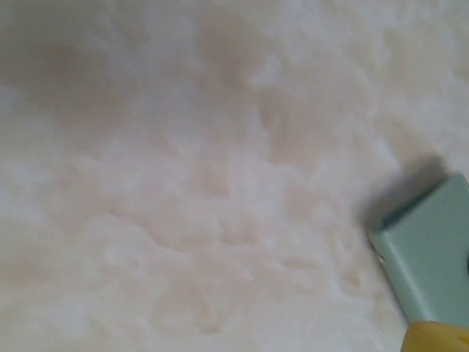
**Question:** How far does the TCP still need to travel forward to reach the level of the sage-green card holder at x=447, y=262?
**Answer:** 12.2 cm

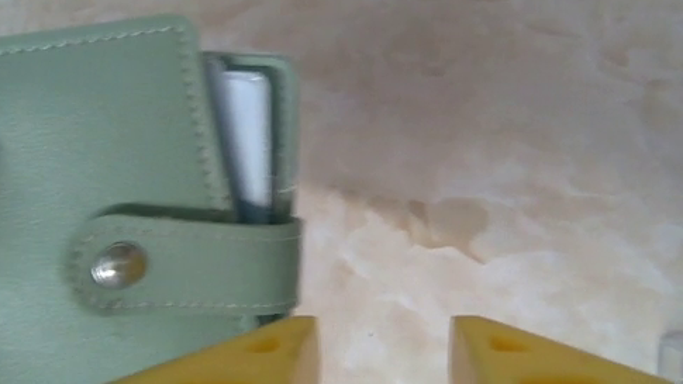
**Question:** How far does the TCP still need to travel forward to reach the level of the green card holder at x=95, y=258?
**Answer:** 2.4 cm

